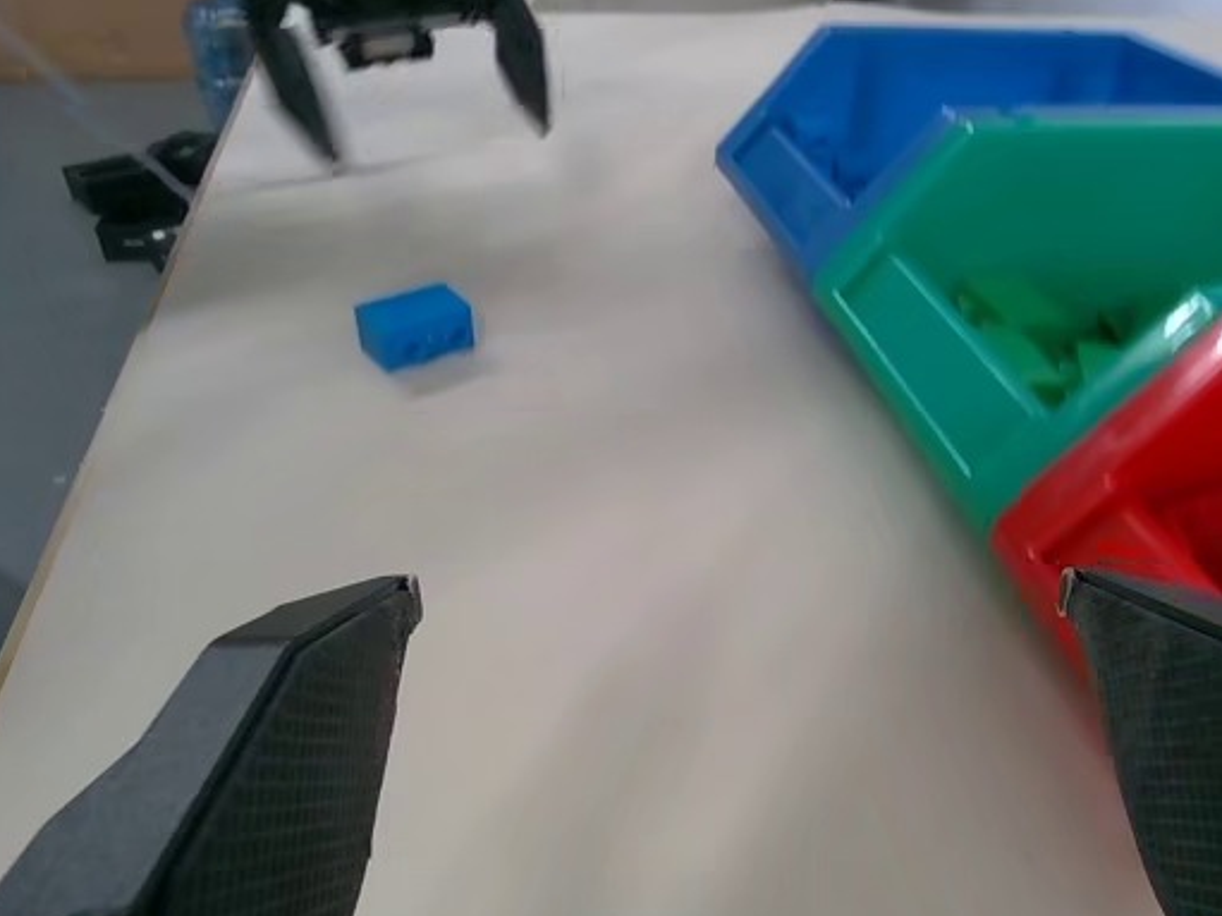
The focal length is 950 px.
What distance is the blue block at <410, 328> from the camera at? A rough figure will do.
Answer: 28 cm.
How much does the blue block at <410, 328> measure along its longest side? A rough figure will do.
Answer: 3 cm.
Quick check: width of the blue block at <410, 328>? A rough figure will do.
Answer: 2 cm.
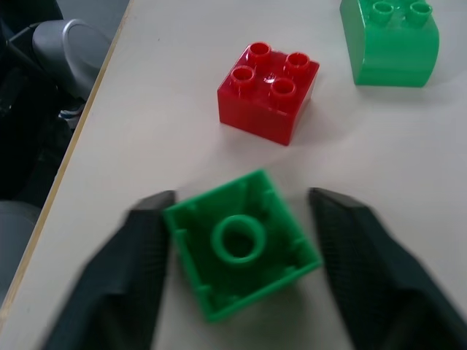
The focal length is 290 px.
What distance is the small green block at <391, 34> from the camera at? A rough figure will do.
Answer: 12 cm.
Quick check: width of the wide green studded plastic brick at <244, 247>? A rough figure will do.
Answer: 3 cm.
